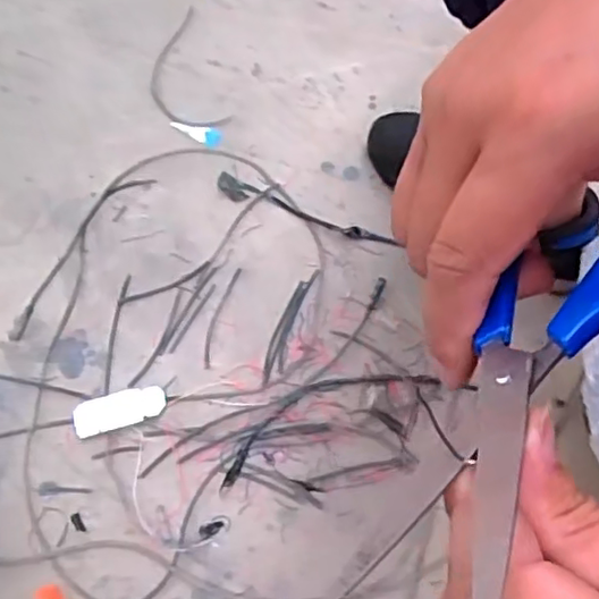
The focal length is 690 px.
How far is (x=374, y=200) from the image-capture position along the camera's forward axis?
77.2 centimetres

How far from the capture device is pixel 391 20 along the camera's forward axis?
2.764 feet

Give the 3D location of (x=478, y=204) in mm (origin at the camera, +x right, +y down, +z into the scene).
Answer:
(48, -25, 182)

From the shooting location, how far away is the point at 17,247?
79.4 centimetres

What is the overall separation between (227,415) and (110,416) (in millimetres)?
117

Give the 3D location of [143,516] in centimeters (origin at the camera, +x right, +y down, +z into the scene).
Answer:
(-15.3, 21.6, 69.9)

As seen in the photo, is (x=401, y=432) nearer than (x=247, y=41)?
Yes

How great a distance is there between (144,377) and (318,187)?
28.0 centimetres

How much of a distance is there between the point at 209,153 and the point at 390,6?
0.960 feet

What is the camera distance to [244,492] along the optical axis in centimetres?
69.8

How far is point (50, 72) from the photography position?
2.818 feet

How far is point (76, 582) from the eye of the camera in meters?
0.686

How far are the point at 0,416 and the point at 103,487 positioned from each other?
5.16 inches

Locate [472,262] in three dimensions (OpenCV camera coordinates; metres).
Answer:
(0.047, -0.010, 0.185)

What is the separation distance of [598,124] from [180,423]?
0.607m

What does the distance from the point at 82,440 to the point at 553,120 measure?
0.642 metres

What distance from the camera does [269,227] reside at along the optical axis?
2.553ft

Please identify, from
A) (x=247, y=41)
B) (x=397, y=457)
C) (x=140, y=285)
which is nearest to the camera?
(x=397, y=457)

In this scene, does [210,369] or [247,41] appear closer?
[210,369]

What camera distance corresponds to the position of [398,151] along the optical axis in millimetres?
773

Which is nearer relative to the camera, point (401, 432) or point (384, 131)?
point (401, 432)

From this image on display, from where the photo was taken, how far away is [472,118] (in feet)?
0.628

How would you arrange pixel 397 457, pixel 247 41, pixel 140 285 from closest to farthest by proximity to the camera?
pixel 397 457, pixel 140 285, pixel 247 41
